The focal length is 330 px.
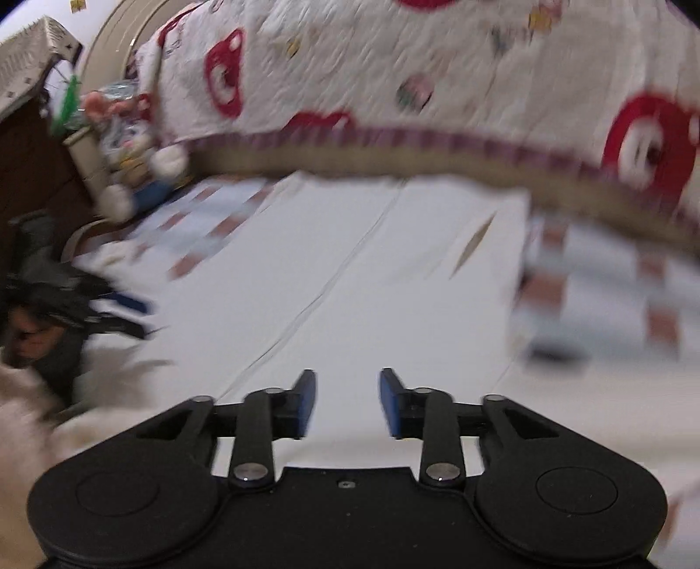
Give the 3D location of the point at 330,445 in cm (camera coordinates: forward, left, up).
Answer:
(29.6, 2.4, -13.8)

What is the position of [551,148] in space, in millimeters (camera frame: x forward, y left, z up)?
(417, -321, 253)

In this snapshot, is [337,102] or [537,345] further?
[337,102]

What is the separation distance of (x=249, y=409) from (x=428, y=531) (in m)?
0.058

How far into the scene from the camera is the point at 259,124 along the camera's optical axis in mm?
689

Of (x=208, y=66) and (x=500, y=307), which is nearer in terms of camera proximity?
(x=500, y=307)

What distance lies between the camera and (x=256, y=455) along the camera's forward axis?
0.202 ft

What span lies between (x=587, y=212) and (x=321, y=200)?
521 millimetres

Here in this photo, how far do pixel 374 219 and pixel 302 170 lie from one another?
11.66 inches

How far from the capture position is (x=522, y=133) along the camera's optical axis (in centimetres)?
43.0

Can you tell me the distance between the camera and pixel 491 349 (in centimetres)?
34.3

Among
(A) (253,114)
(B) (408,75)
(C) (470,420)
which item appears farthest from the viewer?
(A) (253,114)

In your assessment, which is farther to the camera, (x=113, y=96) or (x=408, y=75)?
(x=113, y=96)

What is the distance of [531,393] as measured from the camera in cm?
29.8

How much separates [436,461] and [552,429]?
3.4cm

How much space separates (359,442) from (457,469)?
0.840ft

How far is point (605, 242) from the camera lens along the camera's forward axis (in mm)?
424

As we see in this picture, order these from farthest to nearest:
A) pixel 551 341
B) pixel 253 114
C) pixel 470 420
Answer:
1. pixel 253 114
2. pixel 551 341
3. pixel 470 420

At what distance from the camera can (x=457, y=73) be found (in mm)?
419

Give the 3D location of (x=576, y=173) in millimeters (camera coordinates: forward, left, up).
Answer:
(419, -369, 215)

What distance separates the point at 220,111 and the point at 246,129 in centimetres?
11.3

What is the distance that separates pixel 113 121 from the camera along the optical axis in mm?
681

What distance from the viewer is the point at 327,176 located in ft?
2.311
